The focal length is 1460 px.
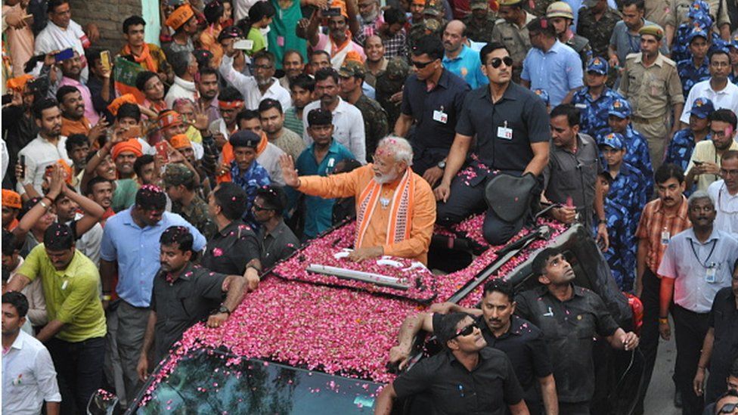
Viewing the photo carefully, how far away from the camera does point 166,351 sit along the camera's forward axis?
1010cm

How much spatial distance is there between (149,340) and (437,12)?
9.20 metres

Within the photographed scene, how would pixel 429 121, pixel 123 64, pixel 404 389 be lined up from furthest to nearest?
pixel 123 64 → pixel 429 121 → pixel 404 389

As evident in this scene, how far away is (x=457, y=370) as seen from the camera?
28.2 feet

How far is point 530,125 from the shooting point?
1124cm

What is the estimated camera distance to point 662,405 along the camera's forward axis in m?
12.7

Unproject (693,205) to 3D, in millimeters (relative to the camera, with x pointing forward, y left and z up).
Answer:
(12031, -2673, 12)

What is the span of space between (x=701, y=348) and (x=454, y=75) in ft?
10.0

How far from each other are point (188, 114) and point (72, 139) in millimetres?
2040

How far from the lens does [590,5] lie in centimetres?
1981

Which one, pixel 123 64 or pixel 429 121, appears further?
pixel 123 64

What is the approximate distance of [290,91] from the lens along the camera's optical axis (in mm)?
16172

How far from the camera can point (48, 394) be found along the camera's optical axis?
10328mm

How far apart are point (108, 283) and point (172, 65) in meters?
4.60

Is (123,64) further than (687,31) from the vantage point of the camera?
No

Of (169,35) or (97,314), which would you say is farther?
(169,35)

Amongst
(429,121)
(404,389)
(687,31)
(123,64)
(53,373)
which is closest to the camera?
(404,389)

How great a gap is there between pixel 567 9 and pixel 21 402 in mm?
9416

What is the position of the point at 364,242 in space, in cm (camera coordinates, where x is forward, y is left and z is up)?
(1057, 3, -25)

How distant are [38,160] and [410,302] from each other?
4642 mm

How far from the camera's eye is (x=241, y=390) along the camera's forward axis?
8.80 meters

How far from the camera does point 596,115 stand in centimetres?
1534

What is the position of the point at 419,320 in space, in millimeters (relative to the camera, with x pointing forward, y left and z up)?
(8945, -308, -689)
